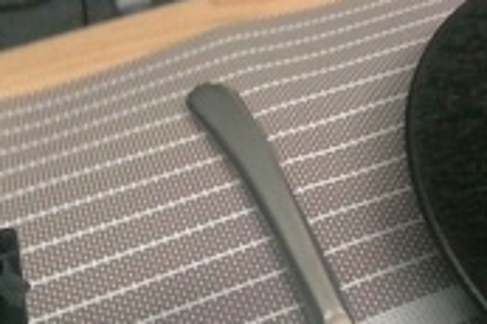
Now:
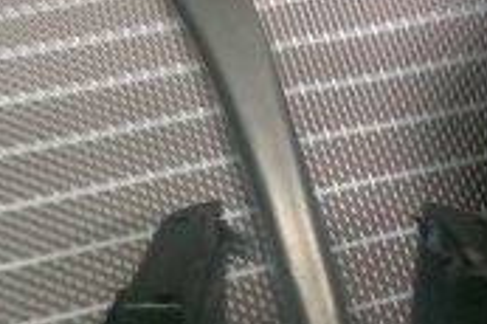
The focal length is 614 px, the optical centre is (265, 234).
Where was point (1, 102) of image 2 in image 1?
[98, 196]
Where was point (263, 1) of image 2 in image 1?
[257, 112]
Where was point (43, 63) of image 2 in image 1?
[120, 169]
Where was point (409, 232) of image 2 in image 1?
[373, 236]
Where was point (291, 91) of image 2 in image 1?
[283, 163]
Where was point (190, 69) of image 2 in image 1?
[215, 159]
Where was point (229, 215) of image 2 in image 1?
[254, 243]
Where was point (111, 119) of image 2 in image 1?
[169, 196]
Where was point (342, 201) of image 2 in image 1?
[326, 224]
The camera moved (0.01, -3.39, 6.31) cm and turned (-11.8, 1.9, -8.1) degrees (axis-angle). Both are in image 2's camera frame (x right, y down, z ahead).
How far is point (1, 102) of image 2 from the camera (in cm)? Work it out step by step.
Same point in image 1: (98, 196)
Lens distortion: small
Without the rotation = (98, 196) rotated by (11.8, -1.9, 8.1) degrees = (86, 39)
Disparity in x = 86 − 1 = 85 px
Pixels from centre = 86 − 265 = -179 px
Depth = (focal length × move right − pixels from centre × move ahead) ÷ disparity = (614 × 0.01 − (-179) × 6.31) ÷ 85 = (6.14 − (-1129.49)) ÷ 85 = 1135.63 ÷ 85 = 13.4 cm
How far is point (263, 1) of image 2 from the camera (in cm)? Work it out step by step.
Same point in image 1: (257, 112)
Lens distortion: small
Without the rotation = (257, 112) rotated by (11.8, -1.9, 8.1) degrees = (263, -28)
Disparity in y = -28 − 1 = -29 px
Pixels from centre = -28 − 234 = -262 px
Depth = (focal length × move down − pixels from centre × move ahead) ÷ disparity = (614 × (-3.39) − (-262) × 6.31) ÷ (-29) = (-2081.46 − (-1653.22)) ÷ (-29) = -428.24 ÷ (-29) = 14.8 cm
